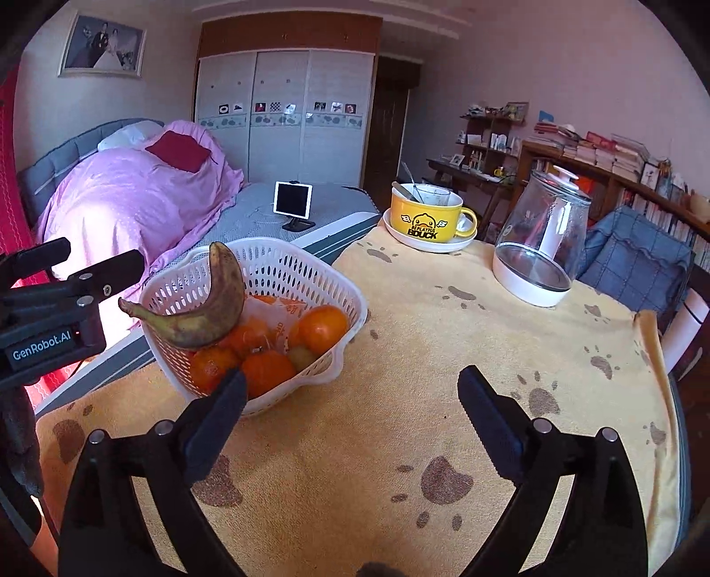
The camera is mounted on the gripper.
| which nearer the point at (397, 132) or the point at (232, 158) | point at (232, 158) |
| range to the point at (458, 98) (m) | 2.64 |
| farther object (the point at (533, 167) | the point at (453, 149)) | point at (453, 149) |
| range to the point at (356, 414) (m) | 0.21 |
| spatial distance the point at (232, 158) to the point at (458, 98) (m) | 3.06 |
